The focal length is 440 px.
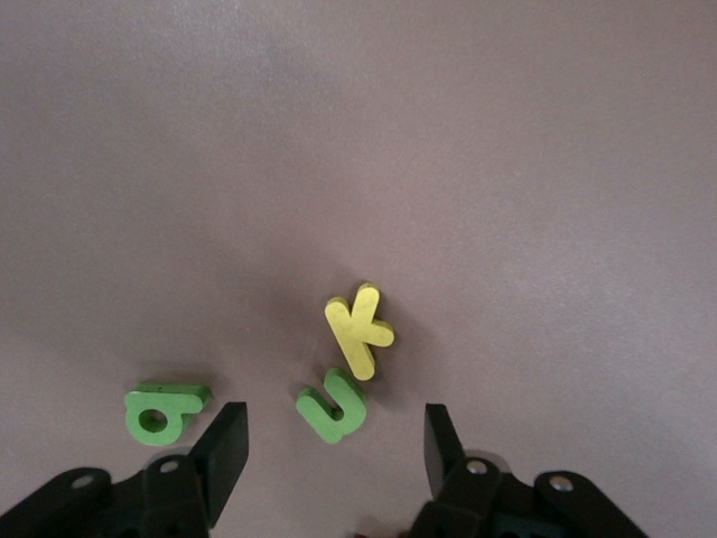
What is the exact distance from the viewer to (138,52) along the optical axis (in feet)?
0.51

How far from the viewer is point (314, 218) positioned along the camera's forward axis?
164 millimetres

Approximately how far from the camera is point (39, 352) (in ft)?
0.59

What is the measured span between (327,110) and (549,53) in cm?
8.0

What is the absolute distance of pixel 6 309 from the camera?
176 millimetres

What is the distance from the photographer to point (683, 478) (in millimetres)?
178

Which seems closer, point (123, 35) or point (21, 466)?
point (123, 35)

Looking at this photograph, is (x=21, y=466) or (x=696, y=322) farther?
(x=21, y=466)

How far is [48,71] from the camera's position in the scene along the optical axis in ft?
0.52

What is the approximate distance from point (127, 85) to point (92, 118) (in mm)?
18

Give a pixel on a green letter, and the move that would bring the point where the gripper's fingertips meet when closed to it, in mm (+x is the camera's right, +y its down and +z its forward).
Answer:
(351, 413), offset (6, -8, 6)

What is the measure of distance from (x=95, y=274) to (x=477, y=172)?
0.504 feet

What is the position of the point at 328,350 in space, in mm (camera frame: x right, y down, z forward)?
(-13, 31, 174)

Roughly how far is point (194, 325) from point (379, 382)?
0.08m

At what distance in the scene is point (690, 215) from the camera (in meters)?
0.16

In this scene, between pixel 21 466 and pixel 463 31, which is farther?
pixel 21 466

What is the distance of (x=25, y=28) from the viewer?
155 millimetres

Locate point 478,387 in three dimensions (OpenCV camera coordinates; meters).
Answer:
(0.047, 0.046, 0.175)
